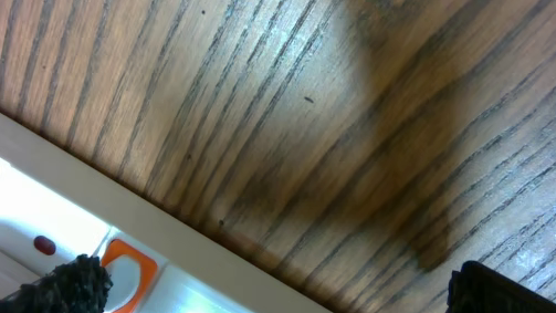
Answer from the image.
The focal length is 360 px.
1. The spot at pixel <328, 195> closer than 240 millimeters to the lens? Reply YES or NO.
YES
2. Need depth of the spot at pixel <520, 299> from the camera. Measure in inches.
2.8 inches.
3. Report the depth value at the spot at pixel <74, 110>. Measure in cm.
11.4 centimeters.
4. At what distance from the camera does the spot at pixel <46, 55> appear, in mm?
Roughly 109 millimeters from the viewpoint.
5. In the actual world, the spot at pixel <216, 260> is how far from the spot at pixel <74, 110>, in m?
Approximately 0.065 meters.
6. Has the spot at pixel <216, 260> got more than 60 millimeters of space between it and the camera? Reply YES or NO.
YES
